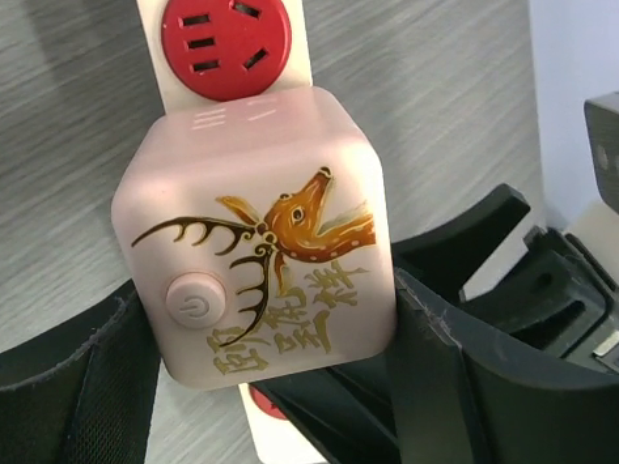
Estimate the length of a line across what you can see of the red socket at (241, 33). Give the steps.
Physical span ≈ 3.5 cm
Edges: (161, 33), (291, 33)
Span in pixels = 291 − 161 = 130 px
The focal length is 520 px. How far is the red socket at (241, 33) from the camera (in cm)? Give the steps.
Distance = focal length × physical span ÷ span in pixels = 520 × 3.5 ÷ 130 = 14.0 cm
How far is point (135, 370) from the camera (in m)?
0.111
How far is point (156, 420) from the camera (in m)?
0.236
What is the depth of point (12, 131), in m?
0.174
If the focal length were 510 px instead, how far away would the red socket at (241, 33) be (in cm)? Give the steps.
Distance = focal length × physical span ÷ span in pixels = 510 × 3.5 ÷ 130 = 13.7 cm
